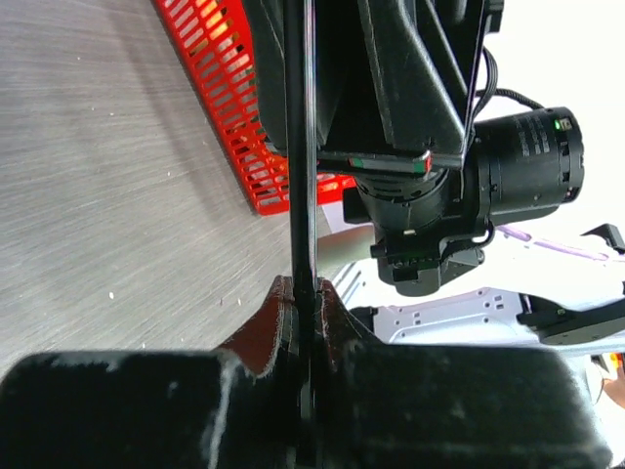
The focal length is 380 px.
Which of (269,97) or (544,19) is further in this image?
(544,19)

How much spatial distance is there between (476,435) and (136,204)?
1.485ft

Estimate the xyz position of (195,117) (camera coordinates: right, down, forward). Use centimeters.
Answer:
(-17.0, -17.1, 55.1)

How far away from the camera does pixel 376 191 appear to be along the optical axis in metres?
0.218

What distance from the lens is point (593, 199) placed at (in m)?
0.693

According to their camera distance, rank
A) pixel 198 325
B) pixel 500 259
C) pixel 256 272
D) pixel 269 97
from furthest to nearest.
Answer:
pixel 256 272 > pixel 198 325 > pixel 500 259 > pixel 269 97

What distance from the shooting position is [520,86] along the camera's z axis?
67.4cm

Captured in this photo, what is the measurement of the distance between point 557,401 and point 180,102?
0.577 m

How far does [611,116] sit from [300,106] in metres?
0.758

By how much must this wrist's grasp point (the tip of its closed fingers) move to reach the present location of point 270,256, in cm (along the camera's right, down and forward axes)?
(-6.7, 1.4, 47.2)

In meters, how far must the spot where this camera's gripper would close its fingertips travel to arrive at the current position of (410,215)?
0.112

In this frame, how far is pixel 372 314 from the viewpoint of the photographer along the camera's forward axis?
0.566m

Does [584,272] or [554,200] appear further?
[584,272]

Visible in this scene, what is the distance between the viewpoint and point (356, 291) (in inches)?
34.47

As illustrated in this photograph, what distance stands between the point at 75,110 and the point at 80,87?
31 millimetres

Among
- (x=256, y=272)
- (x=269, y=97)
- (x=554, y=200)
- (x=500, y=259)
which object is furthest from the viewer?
(x=256, y=272)

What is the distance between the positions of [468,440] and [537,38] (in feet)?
2.576

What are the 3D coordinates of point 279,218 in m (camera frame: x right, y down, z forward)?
(-0.059, -0.032, 0.677)

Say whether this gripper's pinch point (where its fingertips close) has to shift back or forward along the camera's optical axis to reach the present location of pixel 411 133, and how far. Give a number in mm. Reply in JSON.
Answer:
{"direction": "back", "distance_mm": 24}

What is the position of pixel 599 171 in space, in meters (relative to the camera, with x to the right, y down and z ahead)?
(0.506, -0.115, 0.672)

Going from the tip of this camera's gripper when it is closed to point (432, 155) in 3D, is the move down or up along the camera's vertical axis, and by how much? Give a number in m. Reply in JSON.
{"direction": "up", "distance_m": 0.047}

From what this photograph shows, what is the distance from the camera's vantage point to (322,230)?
80.9 centimetres

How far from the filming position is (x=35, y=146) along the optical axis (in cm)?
34.9

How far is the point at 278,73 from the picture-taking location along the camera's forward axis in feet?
0.381

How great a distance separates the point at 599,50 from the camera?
1.991 feet

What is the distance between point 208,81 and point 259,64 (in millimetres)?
487

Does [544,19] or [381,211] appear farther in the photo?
[544,19]
